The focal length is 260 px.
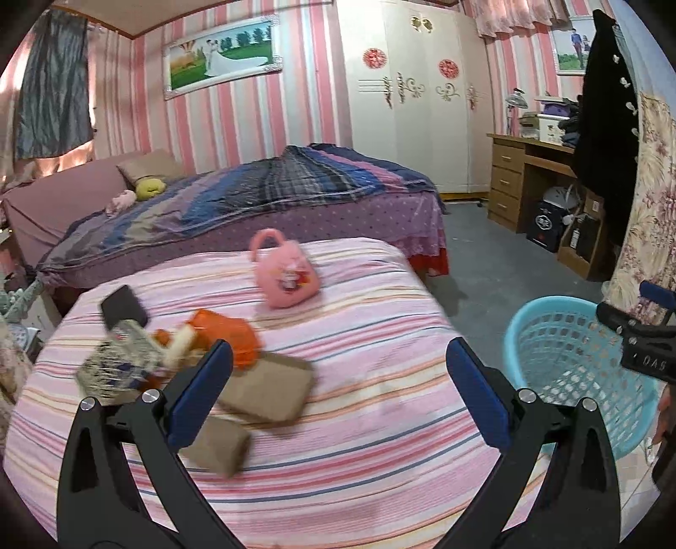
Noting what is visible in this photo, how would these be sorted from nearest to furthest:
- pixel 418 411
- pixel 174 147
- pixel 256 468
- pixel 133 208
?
pixel 256 468, pixel 418 411, pixel 133 208, pixel 174 147

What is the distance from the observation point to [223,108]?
218.8cm

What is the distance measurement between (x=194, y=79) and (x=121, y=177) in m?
1.28

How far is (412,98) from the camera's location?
192.3cm

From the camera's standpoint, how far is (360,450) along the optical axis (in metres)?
0.17

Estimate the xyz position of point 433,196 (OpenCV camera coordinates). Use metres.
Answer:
(0.362, -0.274, 0.920)

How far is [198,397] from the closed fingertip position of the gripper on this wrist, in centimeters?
7.5

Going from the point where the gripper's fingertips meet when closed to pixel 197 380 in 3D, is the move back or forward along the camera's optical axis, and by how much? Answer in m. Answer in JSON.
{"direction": "back", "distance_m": 0.055}

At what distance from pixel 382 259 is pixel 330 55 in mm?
2827

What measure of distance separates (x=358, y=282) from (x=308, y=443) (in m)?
0.23

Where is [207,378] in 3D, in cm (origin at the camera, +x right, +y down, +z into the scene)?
(-4.8, 4.0, 8.1)

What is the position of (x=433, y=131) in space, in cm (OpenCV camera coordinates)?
(89.3, -129.1, 209.0)

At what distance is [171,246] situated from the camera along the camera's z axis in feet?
2.68

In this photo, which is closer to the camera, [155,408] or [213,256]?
[155,408]

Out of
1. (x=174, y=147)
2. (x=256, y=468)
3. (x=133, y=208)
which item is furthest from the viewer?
(x=174, y=147)

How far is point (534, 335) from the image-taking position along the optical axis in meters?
0.29

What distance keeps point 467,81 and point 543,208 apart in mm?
1523

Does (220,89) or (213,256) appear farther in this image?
(220,89)

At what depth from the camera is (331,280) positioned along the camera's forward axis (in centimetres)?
37.9

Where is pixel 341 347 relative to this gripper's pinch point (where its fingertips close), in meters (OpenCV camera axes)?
(0.004, 0.047, 0.133)

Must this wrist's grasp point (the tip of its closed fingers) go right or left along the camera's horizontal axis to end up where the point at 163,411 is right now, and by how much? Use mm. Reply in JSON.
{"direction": "left", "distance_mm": 54}

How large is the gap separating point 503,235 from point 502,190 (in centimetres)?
40.5

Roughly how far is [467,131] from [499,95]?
0.64 metres

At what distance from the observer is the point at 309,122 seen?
245.0cm

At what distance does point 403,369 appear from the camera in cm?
23.2

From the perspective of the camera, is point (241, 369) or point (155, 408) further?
point (241, 369)

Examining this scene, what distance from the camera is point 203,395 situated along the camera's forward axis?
0.08m
